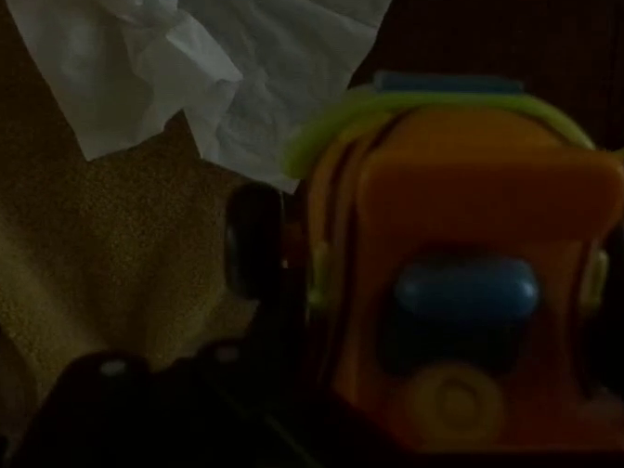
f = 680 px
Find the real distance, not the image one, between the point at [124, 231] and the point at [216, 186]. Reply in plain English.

I'd say 5.3 cm.

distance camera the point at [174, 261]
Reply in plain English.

Roughly 35.9 cm from the viewpoint.

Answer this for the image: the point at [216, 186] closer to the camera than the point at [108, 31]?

no

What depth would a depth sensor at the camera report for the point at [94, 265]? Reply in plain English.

The point at [94, 265] sits about 35.8 cm away.

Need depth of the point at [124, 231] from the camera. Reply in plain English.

35.1 cm, roughly.

